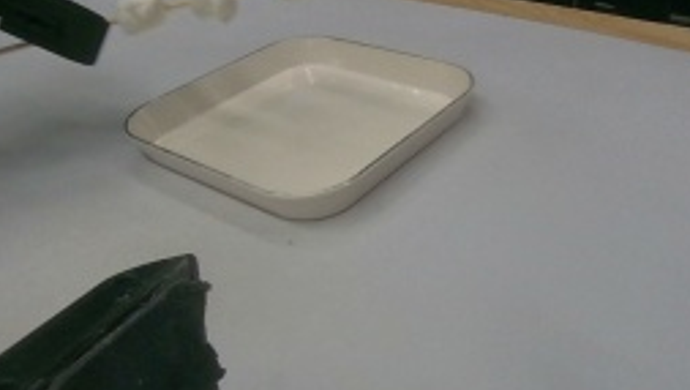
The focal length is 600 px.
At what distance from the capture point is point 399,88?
1.211 ft

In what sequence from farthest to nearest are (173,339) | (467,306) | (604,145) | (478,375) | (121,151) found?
(121,151)
(604,145)
(467,306)
(478,375)
(173,339)

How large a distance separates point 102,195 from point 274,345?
0.15 meters

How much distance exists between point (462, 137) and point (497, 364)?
0.15 metres

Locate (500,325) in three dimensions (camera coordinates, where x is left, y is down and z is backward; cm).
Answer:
(-5.6, 4.7, -20.4)

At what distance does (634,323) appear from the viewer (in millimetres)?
196

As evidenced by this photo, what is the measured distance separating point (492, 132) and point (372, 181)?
0.08m

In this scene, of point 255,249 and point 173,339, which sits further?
point 255,249

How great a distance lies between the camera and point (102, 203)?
1.011 ft

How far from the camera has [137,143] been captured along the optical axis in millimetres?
320

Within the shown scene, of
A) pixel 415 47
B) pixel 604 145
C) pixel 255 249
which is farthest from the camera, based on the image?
pixel 415 47

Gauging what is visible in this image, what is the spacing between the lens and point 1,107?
418mm

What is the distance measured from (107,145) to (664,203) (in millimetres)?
295

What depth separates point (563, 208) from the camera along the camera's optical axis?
0.836 ft

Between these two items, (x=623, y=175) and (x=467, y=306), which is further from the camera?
(x=623, y=175)

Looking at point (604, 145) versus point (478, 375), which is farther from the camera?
point (604, 145)

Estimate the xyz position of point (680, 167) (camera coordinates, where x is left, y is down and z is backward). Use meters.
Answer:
(-0.162, -0.014, -0.268)

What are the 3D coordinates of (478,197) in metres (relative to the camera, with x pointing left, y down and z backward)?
(-0.062, 0.001, -0.270)

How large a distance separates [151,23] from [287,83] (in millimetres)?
105

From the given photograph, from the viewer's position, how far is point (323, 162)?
309 millimetres

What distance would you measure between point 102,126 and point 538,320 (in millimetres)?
287

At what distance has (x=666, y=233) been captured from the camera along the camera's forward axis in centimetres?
23.1

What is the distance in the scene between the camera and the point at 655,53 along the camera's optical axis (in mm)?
374
